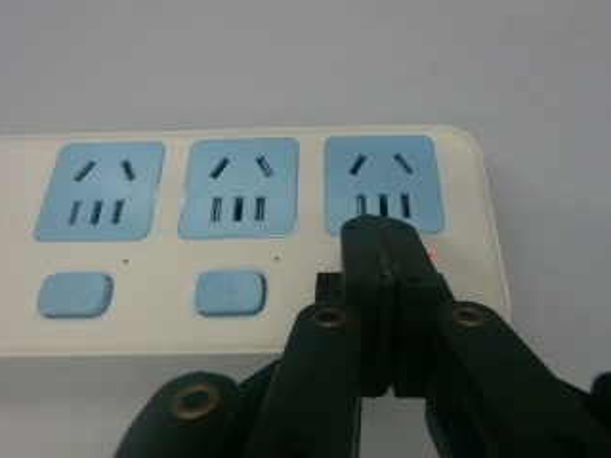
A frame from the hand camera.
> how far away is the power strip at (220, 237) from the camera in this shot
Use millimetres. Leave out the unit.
118
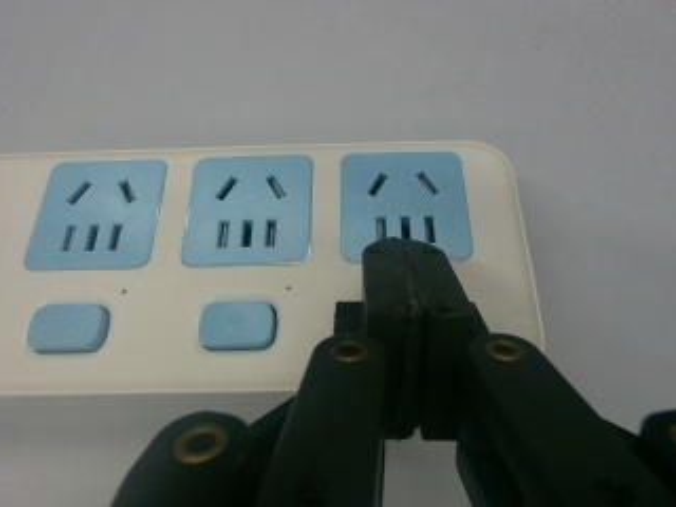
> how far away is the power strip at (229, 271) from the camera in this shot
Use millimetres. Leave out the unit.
118
